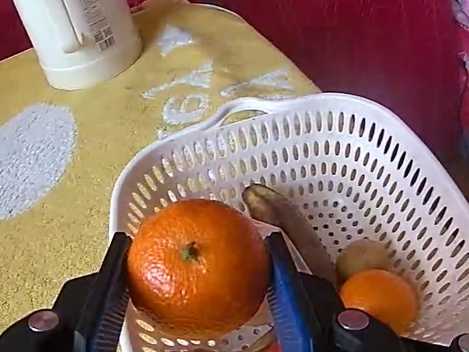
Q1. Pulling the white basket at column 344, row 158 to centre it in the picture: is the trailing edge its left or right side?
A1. right

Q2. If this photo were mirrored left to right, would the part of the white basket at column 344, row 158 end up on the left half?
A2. yes

